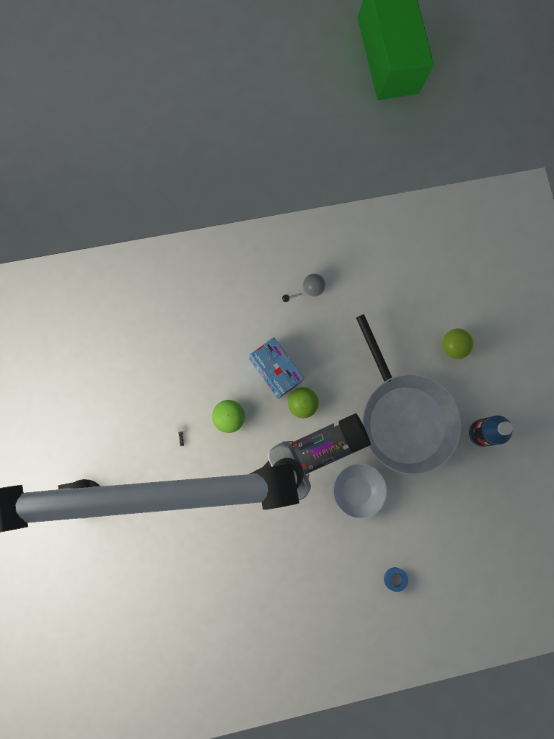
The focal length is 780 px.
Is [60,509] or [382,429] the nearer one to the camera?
[60,509]

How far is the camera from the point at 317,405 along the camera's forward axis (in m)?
1.845

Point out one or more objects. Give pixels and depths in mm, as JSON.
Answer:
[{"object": "pan", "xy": [409, 418], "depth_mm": 1906}, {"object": "box", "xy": [275, 367], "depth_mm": 1822}]

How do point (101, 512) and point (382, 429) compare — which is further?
point (382, 429)

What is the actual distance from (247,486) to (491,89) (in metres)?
2.093

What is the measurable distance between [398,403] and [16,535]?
0.949m

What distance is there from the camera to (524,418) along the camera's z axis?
193.5 centimetres

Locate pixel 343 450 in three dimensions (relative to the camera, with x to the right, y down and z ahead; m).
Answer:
(0.140, 0.172, 1.662)

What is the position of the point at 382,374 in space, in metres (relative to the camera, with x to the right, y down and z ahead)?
(0.254, 0.013, 1.877)

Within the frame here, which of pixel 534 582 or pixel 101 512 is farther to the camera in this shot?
pixel 534 582

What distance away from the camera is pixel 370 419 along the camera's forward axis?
1.897 meters

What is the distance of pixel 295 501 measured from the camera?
4.578ft

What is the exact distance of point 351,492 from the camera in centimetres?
186.7

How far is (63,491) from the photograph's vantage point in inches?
52.96

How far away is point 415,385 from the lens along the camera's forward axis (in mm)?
1910

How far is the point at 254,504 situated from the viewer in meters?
1.848

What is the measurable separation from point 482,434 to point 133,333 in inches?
33.89

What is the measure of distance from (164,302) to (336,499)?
0.627m
